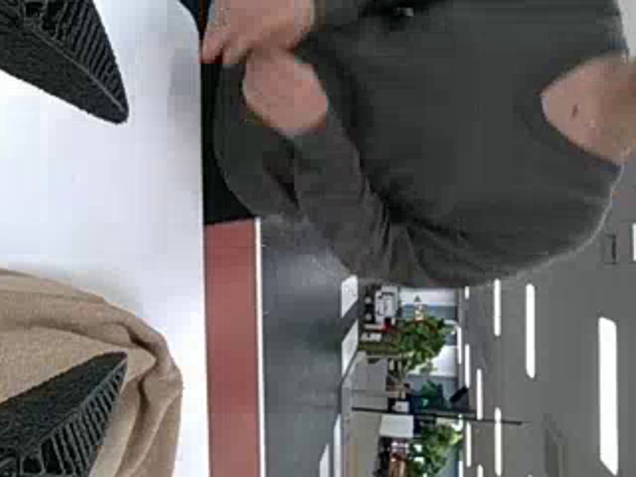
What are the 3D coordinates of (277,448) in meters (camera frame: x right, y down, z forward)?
(-0.342, 1.749, 3.571)

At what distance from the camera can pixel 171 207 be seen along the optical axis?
1.799 ft

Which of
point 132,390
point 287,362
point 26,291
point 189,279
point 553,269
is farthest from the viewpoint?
point 553,269

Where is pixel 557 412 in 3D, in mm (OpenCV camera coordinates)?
(2736, 1992, 4996)

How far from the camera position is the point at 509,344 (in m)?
7.39

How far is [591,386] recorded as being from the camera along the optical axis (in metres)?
4.08

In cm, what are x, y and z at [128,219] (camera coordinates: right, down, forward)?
(-20.8, -2.1, 46.4)

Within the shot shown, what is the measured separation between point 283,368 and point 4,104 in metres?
3.67

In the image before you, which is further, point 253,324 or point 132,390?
point 253,324

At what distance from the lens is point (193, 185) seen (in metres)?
0.60

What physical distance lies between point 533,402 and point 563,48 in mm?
6451

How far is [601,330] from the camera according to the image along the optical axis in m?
3.77

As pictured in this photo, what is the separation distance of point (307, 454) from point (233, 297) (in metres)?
2.71

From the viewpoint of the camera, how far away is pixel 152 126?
1.661 feet

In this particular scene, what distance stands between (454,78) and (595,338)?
13.584 ft

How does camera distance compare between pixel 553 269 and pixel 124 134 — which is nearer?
pixel 124 134

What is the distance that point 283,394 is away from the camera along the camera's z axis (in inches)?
148.15

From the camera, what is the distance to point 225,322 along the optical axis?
260.1cm

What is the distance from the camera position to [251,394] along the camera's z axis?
3.01 m

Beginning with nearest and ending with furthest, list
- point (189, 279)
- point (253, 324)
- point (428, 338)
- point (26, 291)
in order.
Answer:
point (26, 291) → point (189, 279) → point (253, 324) → point (428, 338)

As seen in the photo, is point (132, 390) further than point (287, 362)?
No

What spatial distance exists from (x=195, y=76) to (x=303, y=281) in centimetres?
395.9

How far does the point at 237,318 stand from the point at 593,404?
3.44 meters
